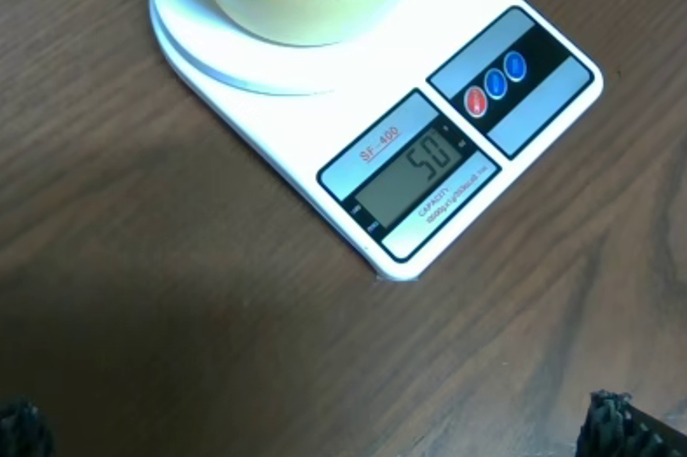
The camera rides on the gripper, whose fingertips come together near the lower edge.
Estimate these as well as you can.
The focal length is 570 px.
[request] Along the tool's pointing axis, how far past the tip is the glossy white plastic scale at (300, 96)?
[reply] That'd be 19 cm.
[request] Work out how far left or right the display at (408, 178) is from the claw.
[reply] Roughly 4 cm to the right.
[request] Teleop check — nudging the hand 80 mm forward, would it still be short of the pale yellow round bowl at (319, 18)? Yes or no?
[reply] Yes.
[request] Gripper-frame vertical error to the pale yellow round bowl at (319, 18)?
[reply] You'd move 5 cm up.
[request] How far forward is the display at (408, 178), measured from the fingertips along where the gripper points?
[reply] About 17 cm along the axis.
